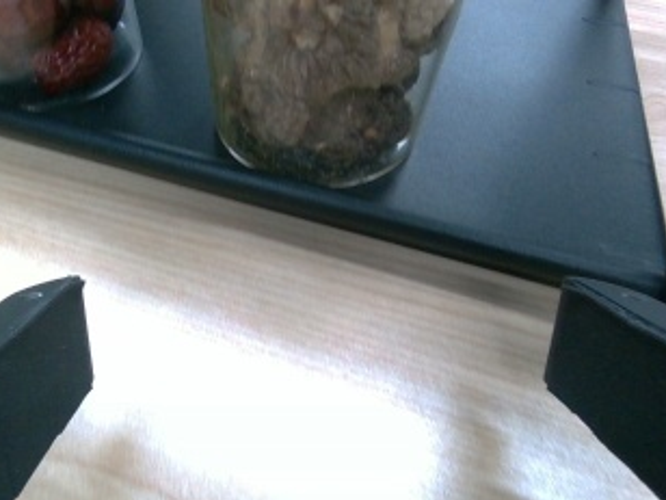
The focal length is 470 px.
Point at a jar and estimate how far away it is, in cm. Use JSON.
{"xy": [325, 63], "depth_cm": 11.1}
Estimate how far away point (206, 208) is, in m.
0.142
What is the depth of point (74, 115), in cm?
15.1
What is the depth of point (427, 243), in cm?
12.7
